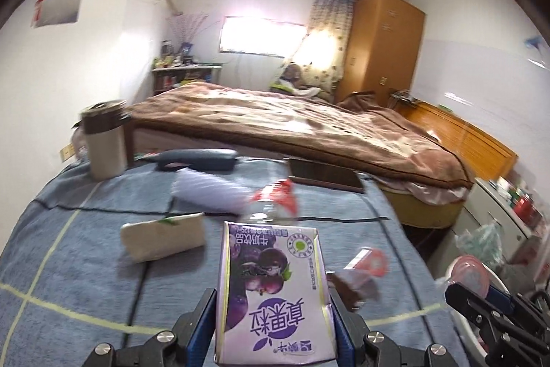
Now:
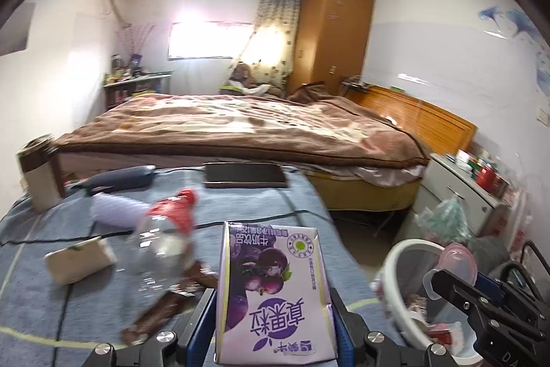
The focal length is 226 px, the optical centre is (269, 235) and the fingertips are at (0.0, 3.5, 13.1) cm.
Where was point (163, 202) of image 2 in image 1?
[273, 189]
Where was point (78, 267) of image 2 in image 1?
[167, 244]
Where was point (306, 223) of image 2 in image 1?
[388, 229]
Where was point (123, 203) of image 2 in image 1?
[218, 183]
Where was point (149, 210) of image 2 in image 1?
[256, 195]
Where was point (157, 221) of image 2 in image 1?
[270, 206]
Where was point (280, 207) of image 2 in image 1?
[365, 212]
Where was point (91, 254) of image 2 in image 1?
[187, 230]
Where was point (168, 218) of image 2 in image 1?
[282, 205]
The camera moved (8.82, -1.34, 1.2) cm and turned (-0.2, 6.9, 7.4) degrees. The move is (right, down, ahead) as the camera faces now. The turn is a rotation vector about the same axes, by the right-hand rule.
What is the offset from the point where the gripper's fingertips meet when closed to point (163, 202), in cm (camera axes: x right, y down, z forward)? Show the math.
Same point in image 1: (273, 189)
Lens distortion: too large to triangulate
Depth by eye ≈ 23.5 cm
Right of the camera ≈ -12.1 cm
Down from the camera ≈ -3.7 cm
From the fingertips = (right, down, depth) − fingertips = (-12.1, -3.7, 23.5) − (0.0, 3.5, 13.1) = (-12.1, -7.2, 10.4) cm
Between the fingers? no
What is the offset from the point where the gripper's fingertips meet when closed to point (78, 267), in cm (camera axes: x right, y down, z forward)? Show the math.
Same point in image 1: (167, 244)
Lens distortion: too large to triangulate
Depth by eye ≈ 18.3 cm
Right of the camera ≈ -21.2 cm
Down from the camera ≈ 3.6 cm
From the fingertips = (right, down, depth) − fingertips = (-21.2, 3.6, 18.3) − (0.0, 3.5, 13.1) = (-21.2, 0.1, 5.2) cm
Between the fingers? no
